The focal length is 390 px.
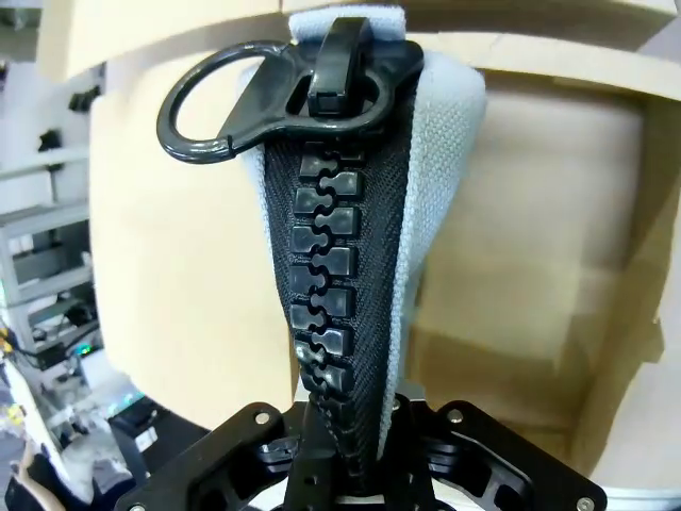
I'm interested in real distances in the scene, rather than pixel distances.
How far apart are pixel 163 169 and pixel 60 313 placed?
2.263 m

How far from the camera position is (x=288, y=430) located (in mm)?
99

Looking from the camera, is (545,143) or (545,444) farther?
(545,444)

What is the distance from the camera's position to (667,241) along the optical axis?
0.124m

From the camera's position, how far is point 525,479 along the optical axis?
7.4 centimetres

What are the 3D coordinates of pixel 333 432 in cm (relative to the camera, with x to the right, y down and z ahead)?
(-0.1, 3.7, 8.0)

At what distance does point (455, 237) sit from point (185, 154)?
0.194 metres

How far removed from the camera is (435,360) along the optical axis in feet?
0.883

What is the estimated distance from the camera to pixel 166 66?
0.196 meters

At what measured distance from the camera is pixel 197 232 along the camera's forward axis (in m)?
0.215

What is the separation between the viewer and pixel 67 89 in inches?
72.24

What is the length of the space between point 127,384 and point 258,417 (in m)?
2.172

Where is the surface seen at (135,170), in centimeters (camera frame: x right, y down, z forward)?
(-13.7, -6.2, 23.0)

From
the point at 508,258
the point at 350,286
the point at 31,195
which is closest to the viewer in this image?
the point at 350,286

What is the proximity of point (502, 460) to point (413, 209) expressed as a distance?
2.48 inches

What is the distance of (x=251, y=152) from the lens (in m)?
0.077

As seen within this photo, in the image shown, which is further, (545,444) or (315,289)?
(545,444)

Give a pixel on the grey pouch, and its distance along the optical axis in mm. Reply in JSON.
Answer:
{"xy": [351, 245], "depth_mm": 70}
